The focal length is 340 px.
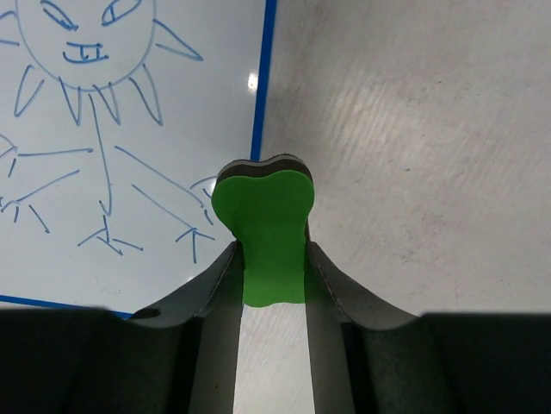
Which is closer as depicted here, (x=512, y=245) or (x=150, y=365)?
(x=150, y=365)

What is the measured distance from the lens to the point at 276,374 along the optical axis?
28.1 cm

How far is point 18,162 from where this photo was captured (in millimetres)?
218

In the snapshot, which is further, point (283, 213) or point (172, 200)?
point (172, 200)

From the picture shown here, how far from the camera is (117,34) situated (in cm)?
18.5

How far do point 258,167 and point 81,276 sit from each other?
0.20 meters

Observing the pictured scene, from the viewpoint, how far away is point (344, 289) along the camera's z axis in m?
0.09

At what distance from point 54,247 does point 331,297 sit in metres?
0.23

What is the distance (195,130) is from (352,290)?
15.0 cm

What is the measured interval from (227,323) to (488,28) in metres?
0.20

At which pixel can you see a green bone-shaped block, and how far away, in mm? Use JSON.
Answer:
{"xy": [263, 216], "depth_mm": 133}

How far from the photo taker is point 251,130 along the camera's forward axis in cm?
20.2

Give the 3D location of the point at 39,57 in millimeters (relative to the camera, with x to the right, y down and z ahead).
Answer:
(-137, -89, 192)

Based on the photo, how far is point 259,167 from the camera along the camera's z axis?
130mm

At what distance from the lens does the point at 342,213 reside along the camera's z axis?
0.22 meters

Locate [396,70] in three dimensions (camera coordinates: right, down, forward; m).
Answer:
(0.067, -0.078, 0.185)

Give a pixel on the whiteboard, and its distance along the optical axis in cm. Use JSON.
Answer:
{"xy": [172, 147], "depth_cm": 20.9}

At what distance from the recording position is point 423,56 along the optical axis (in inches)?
7.16

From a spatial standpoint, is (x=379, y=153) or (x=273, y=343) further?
(x=273, y=343)
